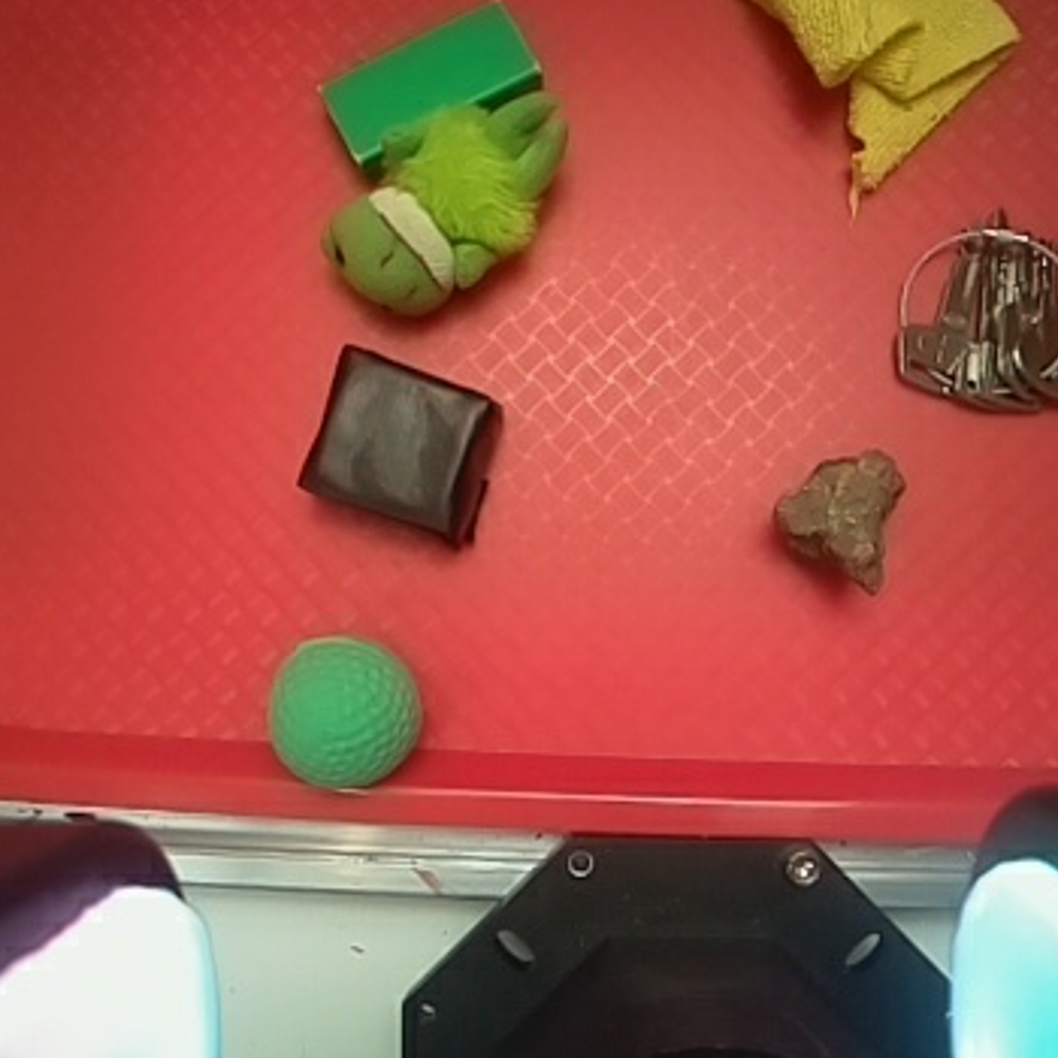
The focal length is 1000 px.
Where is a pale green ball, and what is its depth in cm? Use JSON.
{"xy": [349, 711], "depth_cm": 26.0}
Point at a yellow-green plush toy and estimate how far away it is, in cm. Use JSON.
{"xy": [439, 213], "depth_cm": 27.7}
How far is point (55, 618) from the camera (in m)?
0.29
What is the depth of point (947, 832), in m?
0.27
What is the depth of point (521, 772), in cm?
27.9
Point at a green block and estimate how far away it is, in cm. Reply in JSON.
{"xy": [430, 77], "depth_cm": 28.7}
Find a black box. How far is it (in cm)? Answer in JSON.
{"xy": [406, 442], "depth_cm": 27.8}
